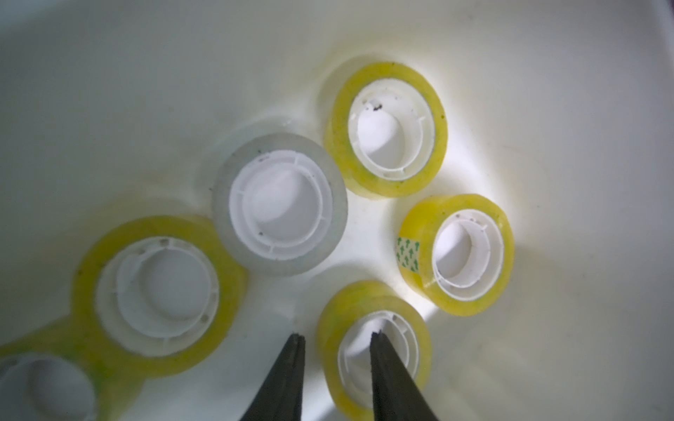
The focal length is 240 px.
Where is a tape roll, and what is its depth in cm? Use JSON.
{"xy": [455, 246], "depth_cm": 11.7}
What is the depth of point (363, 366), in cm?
10.5
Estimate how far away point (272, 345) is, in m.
0.100
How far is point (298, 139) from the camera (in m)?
0.084
